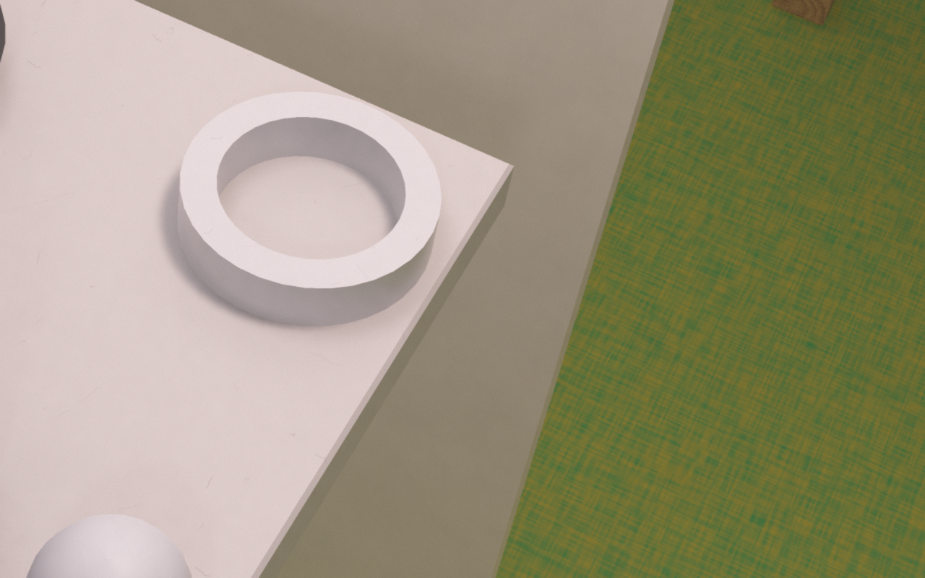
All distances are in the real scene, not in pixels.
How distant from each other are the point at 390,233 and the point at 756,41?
4.748 feet

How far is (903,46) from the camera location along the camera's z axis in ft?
7.266

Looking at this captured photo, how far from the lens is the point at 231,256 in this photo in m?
0.782

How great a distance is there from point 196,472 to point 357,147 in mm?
168

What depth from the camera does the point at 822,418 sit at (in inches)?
73.78

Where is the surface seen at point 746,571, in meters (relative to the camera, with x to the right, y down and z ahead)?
(0.247, 0.245, 1.756)

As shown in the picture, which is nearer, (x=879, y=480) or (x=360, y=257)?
(x=360, y=257)

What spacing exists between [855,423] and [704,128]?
0.378 metres

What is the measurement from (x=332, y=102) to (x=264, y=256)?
0.292ft

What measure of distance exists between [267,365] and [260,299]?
0.027 m

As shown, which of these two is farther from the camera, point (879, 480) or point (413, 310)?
point (879, 480)

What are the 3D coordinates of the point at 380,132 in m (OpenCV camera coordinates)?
(-0.034, -0.064, 0.834)

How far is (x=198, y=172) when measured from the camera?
806mm

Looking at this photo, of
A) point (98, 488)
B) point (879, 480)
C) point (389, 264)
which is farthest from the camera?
point (879, 480)

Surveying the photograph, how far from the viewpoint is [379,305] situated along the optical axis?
2.630 ft

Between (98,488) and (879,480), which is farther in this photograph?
(879,480)

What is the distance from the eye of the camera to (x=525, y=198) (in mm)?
1186

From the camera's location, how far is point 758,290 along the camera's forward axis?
1961 millimetres

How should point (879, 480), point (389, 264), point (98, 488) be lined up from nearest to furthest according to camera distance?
1. point (98, 488)
2. point (389, 264)
3. point (879, 480)

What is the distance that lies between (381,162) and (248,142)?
5.5cm

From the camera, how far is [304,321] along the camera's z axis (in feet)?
2.604

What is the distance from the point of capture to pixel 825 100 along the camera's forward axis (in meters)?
2.143

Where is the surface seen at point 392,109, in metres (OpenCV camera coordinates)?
(-0.041, -0.105, 1.182)
